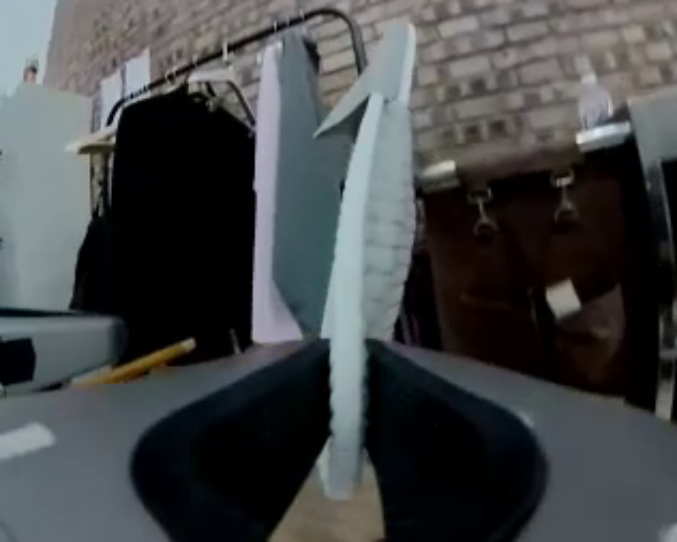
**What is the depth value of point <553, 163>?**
0.322 meters

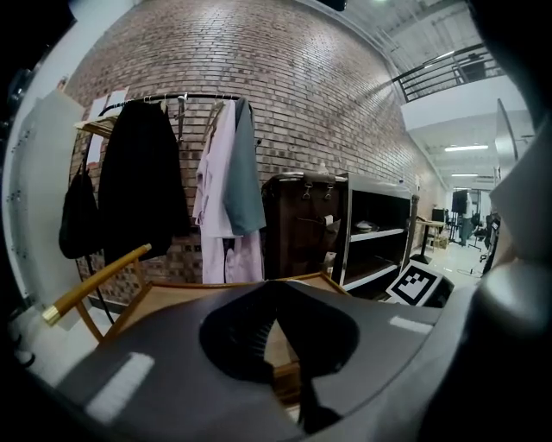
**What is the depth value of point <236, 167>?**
0.367 meters

